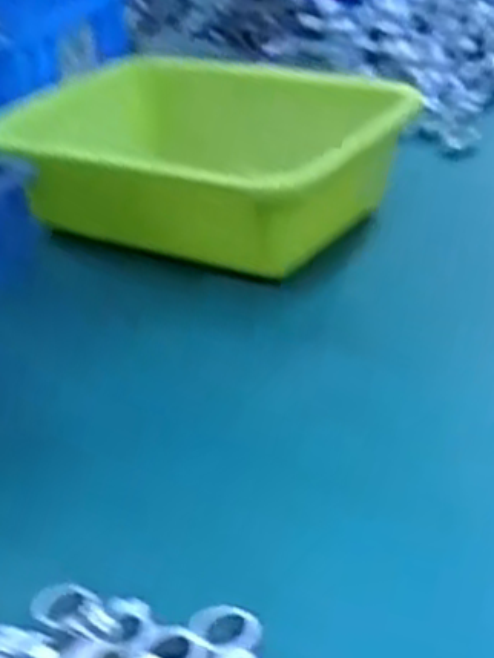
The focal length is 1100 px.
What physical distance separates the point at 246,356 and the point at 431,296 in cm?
12.3

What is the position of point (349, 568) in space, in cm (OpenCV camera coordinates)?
(5.6, 13.0, 58.8)

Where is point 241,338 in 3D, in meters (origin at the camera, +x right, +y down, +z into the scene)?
(-0.004, 0.006, 0.682)

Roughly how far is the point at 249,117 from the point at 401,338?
265 millimetres

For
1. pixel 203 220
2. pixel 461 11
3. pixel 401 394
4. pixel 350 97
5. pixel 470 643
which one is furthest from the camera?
pixel 461 11

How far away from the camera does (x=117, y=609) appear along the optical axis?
449 mm

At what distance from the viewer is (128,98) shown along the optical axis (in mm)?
865

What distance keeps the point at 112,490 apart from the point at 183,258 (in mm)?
184

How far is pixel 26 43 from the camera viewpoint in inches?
41.93

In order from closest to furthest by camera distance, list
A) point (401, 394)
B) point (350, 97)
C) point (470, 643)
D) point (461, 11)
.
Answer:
point (470, 643) < point (401, 394) < point (350, 97) < point (461, 11)

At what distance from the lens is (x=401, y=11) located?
1095 mm

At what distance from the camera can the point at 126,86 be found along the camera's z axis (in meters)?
0.858

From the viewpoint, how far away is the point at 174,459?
0.631 metres

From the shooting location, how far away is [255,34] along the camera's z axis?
3.758 ft

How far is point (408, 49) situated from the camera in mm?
1031

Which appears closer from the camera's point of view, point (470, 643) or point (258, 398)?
point (470, 643)

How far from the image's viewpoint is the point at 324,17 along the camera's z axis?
1173mm

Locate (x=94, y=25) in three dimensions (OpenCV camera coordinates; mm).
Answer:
(-146, -285, 1090)

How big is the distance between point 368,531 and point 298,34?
0.683m

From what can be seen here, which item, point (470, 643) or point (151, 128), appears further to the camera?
point (151, 128)

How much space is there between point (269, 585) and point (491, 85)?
1.706 ft

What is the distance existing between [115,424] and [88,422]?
0.017 meters

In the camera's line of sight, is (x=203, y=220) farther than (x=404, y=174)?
No
